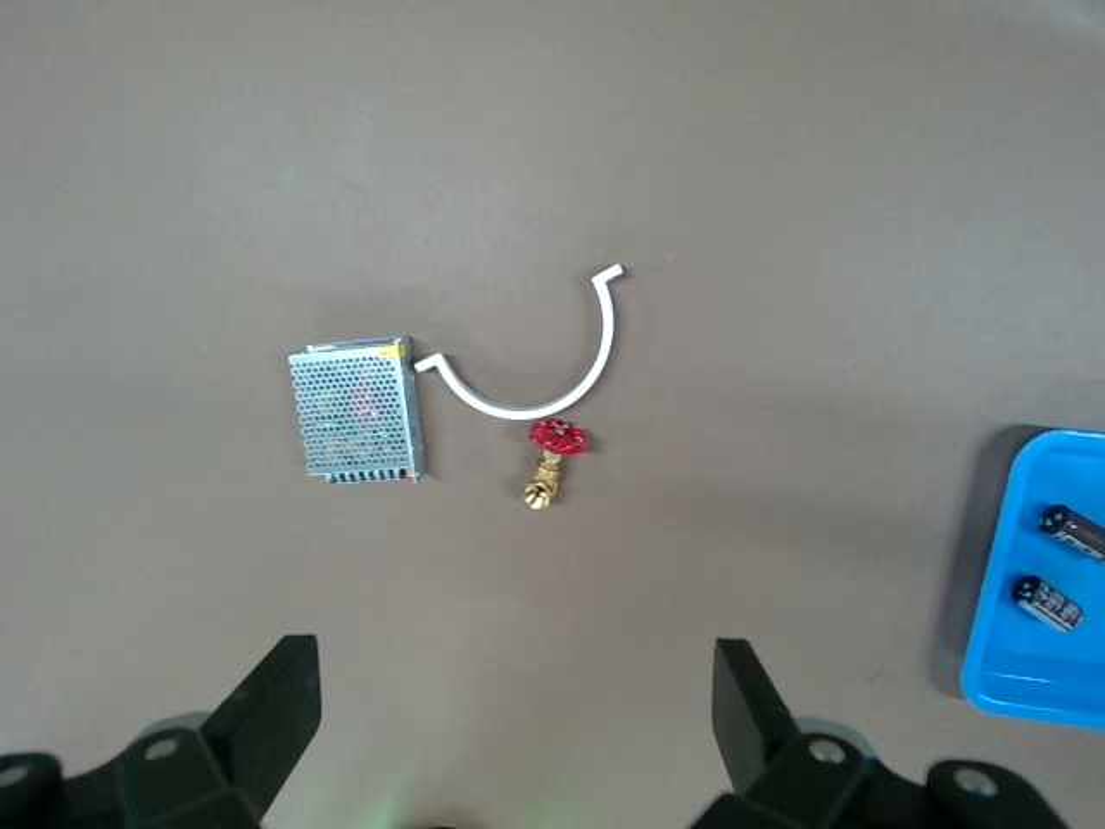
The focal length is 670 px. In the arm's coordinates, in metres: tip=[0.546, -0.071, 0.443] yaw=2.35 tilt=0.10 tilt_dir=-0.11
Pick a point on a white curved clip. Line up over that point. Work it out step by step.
White curved clip: pixel (511, 413)
Where the gripper would land: (584, 415)
Error right in the picture ~ -0.064 m
Error up in the picture ~ 0.005 m
Picture right, in the arm's axes = (cos(yaw), sin(yaw)) = (cos(2.35), sin(2.35)) = (-0.703, 0.711)
Picture up, in the arm's axes = (-sin(yaw), cos(yaw)) = (-0.711, -0.703)
Move = error right * picture right + error up * picture up = -0.064 * (-0.703, 0.711) + 0.005 * (-0.711, -0.703) = (0.041, -0.049) m
Target = tip + move = (0.546, -0.071) + (0.041, -0.049) = (0.587, -0.120) m
Length of the move = sqrt(0.041**2 + (-0.049)**2) = 0.064 m
Lined up before moving (within 0.02 m)? 0.064 >= 0.02, so no
